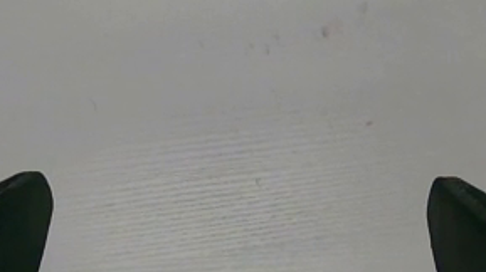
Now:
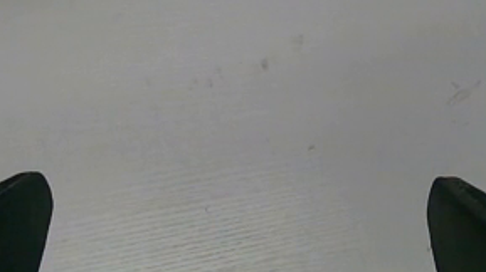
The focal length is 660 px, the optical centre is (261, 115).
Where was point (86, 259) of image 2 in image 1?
[132, 225]
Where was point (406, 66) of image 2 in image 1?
[474, 42]
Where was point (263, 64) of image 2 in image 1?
[323, 32]
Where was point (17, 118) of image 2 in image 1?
[67, 75]
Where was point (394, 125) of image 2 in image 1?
[458, 104]
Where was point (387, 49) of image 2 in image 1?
[456, 23]
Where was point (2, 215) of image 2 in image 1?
on the gripper
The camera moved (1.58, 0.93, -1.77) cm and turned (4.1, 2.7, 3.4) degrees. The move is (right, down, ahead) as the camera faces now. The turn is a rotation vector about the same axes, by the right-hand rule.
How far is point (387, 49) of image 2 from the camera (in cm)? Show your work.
Match in image 1: (456, 23)
Lens distortion: small
Without the rotation = (456, 23) rotated by (-4.1, -2.7, -3.4) degrees = (417, 61)
Disparity in x = 417 − 387 = 30 px
Pixels from centre = 417 − 261 = 156 px
Depth = (focal length × move right − pixels from centre × move ahead) / disparity = (660 × 1.58 − 156 × (-1.77)) / 30 = (1042.8 − (-276.12)) / 30 = 1318.92 / 30 = 44.0 cm
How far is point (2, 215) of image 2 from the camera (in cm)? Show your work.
Match in image 1: it moves with the camera, so can't triangulate
Estimated depth ≈ 12.5 cm
